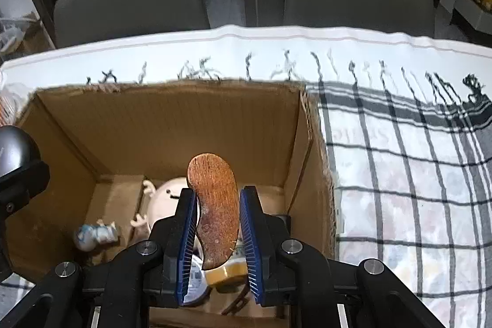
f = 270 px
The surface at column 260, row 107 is 12.4 centimetres above the tabletop.
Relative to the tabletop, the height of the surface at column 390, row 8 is 3.5 centimetres.
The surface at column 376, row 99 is 0.0 centimetres above the tabletop.
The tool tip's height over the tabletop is 13.8 centimetres.
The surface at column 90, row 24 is 3.7 centimetres above the tabletop.
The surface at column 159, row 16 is 3.1 centimetres above the tabletop.
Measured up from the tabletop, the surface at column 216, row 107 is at 12.3 centimetres.
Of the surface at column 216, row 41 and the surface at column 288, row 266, the surface at column 216, row 41 is lower.
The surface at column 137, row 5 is 5.7 centimetres above the tabletop.
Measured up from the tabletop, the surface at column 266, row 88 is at 14.1 centimetres.
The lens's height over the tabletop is 26.0 centimetres.
